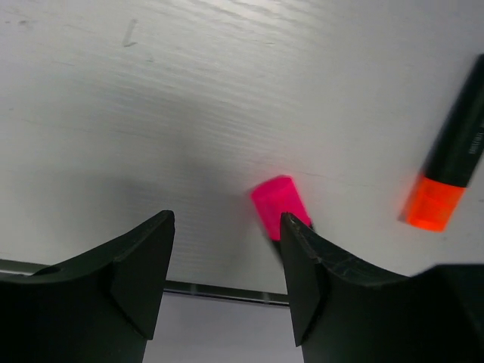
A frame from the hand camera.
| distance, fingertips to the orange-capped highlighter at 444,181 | 133mm. |
